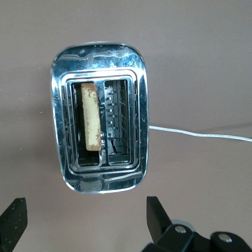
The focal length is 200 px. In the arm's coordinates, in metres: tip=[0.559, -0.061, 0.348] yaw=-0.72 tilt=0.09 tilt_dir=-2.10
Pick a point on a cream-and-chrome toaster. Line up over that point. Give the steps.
Cream-and-chrome toaster: at (100, 116)
Spot straight below the gripper: (90, 146)
Gap right in the image ≈ 0.015 m
Gap up in the image ≈ 0.042 m
Image right, in the arm's axes = (cos(yaw), sin(yaw)) = (cos(-0.72), sin(-0.72)) = (0.752, -0.659)
Image up, in the arm's axes = (-sin(yaw), cos(yaw)) = (0.659, 0.752)
Move = gap right * image right + gap up * image up = 0.015 * (0.752, -0.659) + 0.042 * (0.659, 0.752) = (0.039, 0.022) m
Target = tip + move = (0.559, -0.061) + (0.039, 0.022) = (0.598, -0.039) m
Distance to move = sqrt(0.039^2 + 0.022^2) = 0.045 m
Already lined up (within 0.02 m)? 0.045 >= 0.02, so no
